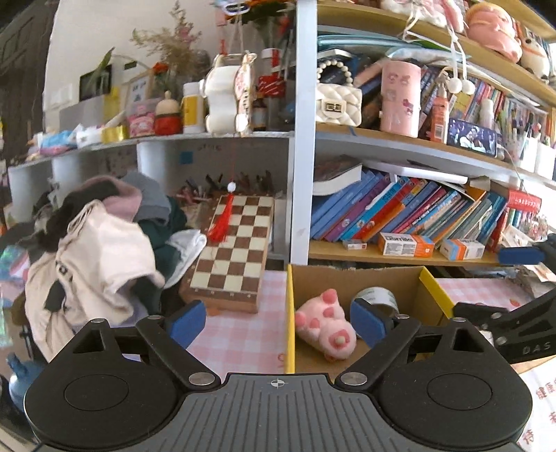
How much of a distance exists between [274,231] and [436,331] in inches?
22.99

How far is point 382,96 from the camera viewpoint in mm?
460

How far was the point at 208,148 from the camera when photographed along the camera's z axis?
2.582 ft

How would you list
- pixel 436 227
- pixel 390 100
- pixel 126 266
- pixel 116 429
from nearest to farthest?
pixel 116 429 → pixel 126 266 → pixel 390 100 → pixel 436 227

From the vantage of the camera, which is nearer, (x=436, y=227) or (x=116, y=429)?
(x=116, y=429)

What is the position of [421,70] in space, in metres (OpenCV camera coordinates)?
(0.353, -0.421, 0.469)

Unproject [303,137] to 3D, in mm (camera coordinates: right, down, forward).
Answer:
(48, -201, 480)

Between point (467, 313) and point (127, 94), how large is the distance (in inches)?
41.18

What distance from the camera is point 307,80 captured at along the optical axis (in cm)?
42.9

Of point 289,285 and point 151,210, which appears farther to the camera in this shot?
point 151,210

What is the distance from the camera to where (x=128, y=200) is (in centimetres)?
45.0

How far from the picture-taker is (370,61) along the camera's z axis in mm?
447

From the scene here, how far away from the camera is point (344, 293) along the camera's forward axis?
0.41 meters

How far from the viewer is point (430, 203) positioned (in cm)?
59.3

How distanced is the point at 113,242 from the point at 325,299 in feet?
1.11

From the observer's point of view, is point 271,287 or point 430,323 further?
point 271,287

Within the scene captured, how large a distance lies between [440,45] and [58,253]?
2.889 ft

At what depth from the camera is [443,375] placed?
0.173 ft

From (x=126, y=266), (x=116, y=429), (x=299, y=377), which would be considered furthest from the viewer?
(x=126, y=266)

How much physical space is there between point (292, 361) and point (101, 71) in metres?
1.06

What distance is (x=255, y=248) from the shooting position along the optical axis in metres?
0.50

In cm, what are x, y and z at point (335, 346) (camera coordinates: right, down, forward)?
(7.9, 14.7, 33.4)

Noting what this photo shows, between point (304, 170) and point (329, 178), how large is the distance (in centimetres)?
7.9
